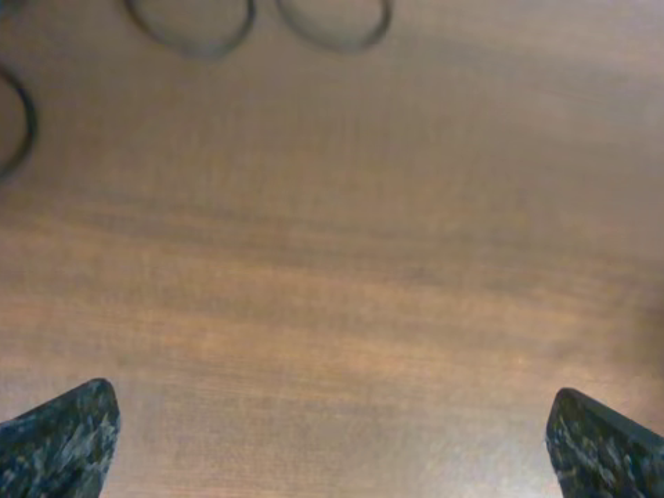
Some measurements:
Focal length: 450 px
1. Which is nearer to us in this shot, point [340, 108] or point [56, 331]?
Point [56, 331]
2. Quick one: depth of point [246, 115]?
Roughly 39.3 centimeters
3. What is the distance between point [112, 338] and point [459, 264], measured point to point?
Roughly 27.5 centimeters
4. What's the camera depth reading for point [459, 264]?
Roughly 37.7 centimeters
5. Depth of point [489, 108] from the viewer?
Roughly 43.0 centimeters
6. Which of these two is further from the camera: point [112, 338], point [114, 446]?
Point [112, 338]
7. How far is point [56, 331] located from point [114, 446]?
Roughly 27.0 centimeters
